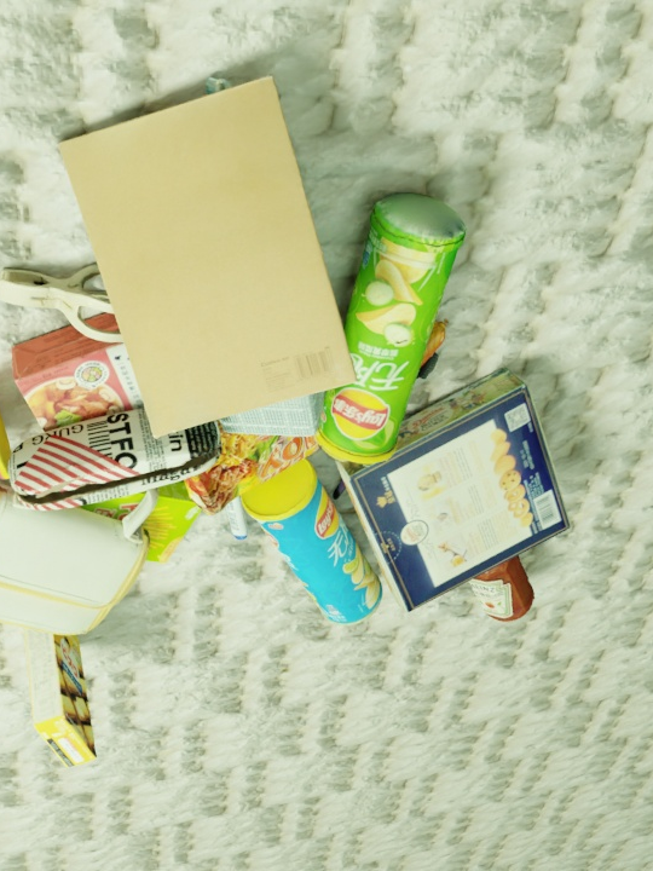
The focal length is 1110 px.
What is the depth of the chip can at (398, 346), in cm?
87.3
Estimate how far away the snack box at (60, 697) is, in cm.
104.7
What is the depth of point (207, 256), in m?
0.74
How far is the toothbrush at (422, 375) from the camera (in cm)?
100.7
